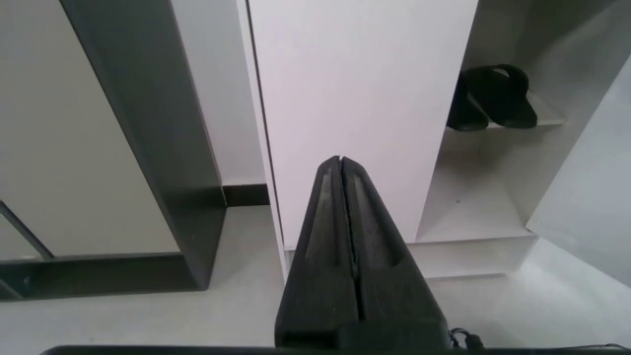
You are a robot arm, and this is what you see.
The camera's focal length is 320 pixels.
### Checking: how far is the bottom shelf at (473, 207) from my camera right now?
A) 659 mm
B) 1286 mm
A

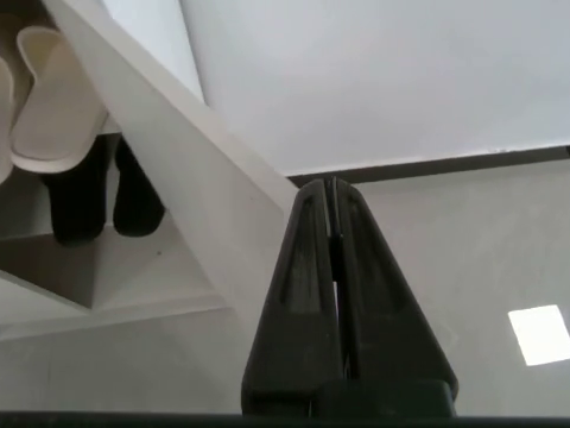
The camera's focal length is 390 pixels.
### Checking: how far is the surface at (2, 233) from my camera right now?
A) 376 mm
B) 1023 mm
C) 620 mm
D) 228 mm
C

